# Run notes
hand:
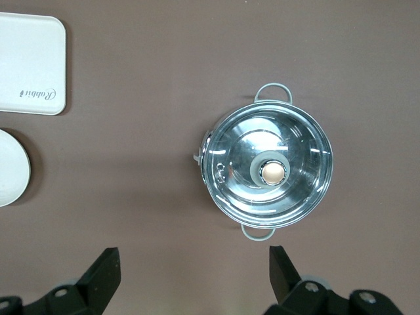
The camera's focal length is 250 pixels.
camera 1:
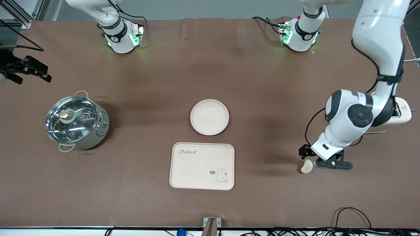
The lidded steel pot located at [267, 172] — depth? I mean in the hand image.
42.7 centimetres
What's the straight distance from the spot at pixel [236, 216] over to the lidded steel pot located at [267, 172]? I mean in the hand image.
12.4 centimetres
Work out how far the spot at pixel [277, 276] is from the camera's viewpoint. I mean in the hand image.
13.1 centimetres
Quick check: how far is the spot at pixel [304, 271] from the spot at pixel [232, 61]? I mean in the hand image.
54.1 centimetres
